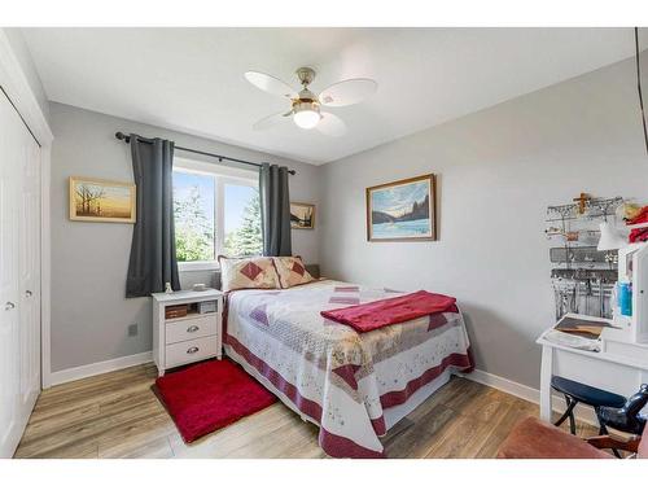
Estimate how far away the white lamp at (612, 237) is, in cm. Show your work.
Opposite edges: (597, 242), (628, 242)
True span: about 16.2 cm
Apparent span = 628 - 597 = 31 px
Focal length: about 280 px
Depth = focal length * true span / apparent span = 280 * 16.2 / 31 = 146.3 cm
